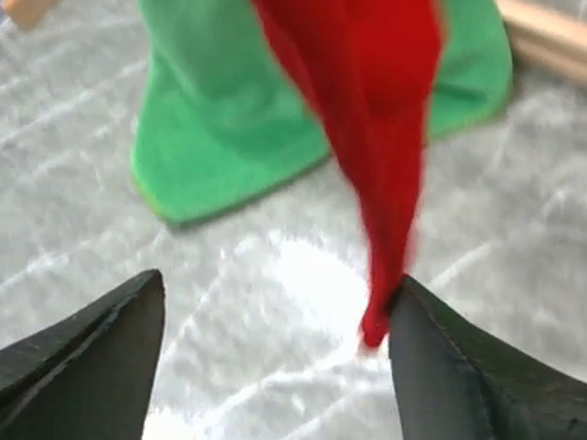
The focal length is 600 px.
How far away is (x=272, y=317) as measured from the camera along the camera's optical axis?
31.2 cm

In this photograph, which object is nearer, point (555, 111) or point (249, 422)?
point (249, 422)

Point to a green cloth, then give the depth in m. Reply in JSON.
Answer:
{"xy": [208, 110], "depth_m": 0.343}

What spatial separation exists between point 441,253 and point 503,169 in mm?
57

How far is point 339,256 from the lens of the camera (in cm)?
31.6

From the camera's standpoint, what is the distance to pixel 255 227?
0.335 meters

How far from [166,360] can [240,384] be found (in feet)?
0.142

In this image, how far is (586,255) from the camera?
0.937ft

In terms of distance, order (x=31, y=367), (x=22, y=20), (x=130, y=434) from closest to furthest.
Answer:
(x=31, y=367), (x=130, y=434), (x=22, y=20)

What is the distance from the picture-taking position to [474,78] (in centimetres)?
31.0

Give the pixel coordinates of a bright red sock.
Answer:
(359, 51)

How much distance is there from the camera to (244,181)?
1.103 feet

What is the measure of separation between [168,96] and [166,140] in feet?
0.086

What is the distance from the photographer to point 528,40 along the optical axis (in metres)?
0.315

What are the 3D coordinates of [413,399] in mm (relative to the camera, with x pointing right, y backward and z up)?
(24, -120, -36)

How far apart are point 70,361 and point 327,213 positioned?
0.242m

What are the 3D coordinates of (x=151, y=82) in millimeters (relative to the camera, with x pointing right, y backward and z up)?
(-84, -354, 81)

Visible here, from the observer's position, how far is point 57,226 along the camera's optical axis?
14.49 inches

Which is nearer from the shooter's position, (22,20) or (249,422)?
(249,422)
